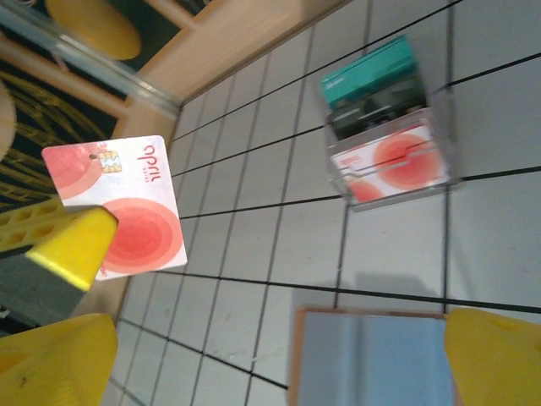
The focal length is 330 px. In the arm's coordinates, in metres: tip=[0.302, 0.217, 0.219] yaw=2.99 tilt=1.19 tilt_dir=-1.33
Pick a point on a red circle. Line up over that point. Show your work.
Red circle: at (418, 171)
Going straight down, the gripper lands at: (499, 377)
Offset right in the picture ≈ -0.001 m
Offset up in the picture ≈ 0.154 m
Picture right, in the arm's axes = (cos(yaw), sin(yaw)) = (cos(2.99), sin(2.99)) = (-0.989, 0.151)
Picture up, in the arm's axes = (-sin(yaw), cos(yaw)) = (-0.151, -0.989)
Move = offset right × picture right + offset up × picture up = -0.001 × (-0.989, 0.151) + 0.154 × (-0.151, -0.989) = (-0.022, -0.152) m
Goal = tip + move = (0.302, 0.217) + (-0.022, -0.152) = (0.280, 0.065) m
Distance to move = √((-0.022)² + (-0.152)²) = 0.154 m
Lined up already (within 0.02 m)? 0.154 ≥ 0.02, so no
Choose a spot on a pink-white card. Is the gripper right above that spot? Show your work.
Pink-white card: at (121, 175)
Going straight down, the gripper lands at: (499, 377)
Offset right in the picture ≈ -0.077 m
Offset up in the picture ≈ 0.081 m
Picture right, in the arm's axes = (cos(yaw), sin(yaw)) = (cos(2.99), sin(2.99)) = (-0.989, 0.151)
Picture up, in the arm's axes = (-sin(yaw), cos(yaw)) = (-0.151, -0.989)
Move = offset right × picture right + offset up × picture up = -0.077 × (-0.989, 0.151) + 0.081 × (-0.151, -0.989) = (0.064, -0.092) m
Goal = tip + move = (0.302, 0.217) + (0.064, -0.092) = (0.366, 0.125) m
Distance to move = √(0.064² + (-0.092)²) = 0.112 m
Lined up (within 0.02 m)? 0.112 ≥ 0.02, so no
